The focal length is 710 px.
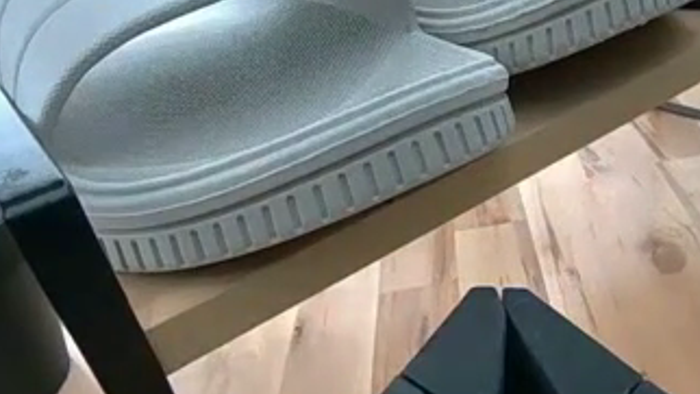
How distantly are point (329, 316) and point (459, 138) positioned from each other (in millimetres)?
249

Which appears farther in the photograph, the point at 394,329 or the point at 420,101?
the point at 394,329

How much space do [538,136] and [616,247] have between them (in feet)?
0.703

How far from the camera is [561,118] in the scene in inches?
7.07

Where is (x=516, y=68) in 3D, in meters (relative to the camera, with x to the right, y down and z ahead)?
(0.043, -0.033, 0.175)

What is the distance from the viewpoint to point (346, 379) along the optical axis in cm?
33.0

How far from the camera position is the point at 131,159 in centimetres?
15.5

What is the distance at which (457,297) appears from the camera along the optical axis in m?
0.362

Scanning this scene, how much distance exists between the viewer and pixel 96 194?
147mm

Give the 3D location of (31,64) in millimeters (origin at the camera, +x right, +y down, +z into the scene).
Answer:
(-71, -30, 171)

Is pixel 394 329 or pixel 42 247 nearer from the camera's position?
pixel 42 247

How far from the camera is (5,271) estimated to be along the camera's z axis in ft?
1.110

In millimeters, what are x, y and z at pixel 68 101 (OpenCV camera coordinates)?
(-64, -22, 172)

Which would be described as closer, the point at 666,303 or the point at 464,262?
the point at 666,303

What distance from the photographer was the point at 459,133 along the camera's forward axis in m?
0.140

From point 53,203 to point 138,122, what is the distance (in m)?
0.046

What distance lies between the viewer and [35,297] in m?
0.363

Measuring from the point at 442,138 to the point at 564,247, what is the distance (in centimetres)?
26.1

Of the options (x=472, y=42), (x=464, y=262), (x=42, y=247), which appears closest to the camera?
(x=42, y=247)

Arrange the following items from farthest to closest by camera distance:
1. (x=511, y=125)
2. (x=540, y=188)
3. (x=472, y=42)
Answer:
1. (x=540, y=188)
2. (x=472, y=42)
3. (x=511, y=125)

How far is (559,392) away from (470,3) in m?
0.139

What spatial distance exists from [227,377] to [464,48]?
9.63 inches

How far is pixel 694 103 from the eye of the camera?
482 mm
